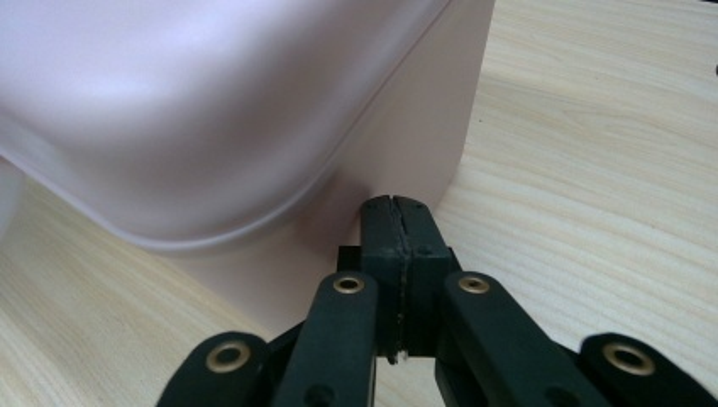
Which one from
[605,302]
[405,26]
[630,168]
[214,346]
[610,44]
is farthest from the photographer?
[610,44]

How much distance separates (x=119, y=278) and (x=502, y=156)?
23.2cm

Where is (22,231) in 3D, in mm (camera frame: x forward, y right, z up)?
(230, -211, -17)

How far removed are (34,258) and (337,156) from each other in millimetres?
236

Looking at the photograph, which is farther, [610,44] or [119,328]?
[610,44]

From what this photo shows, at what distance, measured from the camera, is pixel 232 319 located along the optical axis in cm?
18.4

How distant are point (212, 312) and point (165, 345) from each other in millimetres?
26

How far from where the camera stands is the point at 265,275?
10.0cm

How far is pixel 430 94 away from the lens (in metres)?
0.11

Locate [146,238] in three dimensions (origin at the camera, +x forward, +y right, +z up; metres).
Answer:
(0.084, -0.048, -0.008)

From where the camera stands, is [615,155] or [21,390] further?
[615,155]

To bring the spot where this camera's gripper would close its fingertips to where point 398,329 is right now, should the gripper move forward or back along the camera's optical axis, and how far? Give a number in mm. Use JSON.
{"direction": "back", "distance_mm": 29}

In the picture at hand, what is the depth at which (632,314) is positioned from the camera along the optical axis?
16.5 centimetres

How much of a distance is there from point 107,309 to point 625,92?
341 mm

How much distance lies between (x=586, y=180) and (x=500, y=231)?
0.06m

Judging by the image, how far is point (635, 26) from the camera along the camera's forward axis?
0.28 metres

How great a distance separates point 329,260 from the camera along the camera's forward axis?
0.366ft

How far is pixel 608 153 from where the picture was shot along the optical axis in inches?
8.50

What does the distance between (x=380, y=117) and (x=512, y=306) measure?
50 mm

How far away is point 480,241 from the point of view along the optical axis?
0.634 feet

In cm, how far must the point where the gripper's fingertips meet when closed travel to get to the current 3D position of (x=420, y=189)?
6.2

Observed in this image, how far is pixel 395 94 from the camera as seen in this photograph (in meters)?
0.09

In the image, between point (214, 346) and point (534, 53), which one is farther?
point (534, 53)

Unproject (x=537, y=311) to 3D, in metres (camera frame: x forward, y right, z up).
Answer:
(0.171, 0.084, -0.050)

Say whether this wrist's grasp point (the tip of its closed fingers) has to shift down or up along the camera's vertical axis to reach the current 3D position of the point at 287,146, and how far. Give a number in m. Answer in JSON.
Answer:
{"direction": "up", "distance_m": 0.020}

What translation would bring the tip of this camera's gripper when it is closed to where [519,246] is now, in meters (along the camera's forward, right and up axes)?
(0.077, 0.075, -0.014)

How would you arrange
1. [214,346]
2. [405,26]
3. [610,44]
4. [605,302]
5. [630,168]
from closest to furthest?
1. [214,346]
2. [405,26]
3. [605,302]
4. [630,168]
5. [610,44]
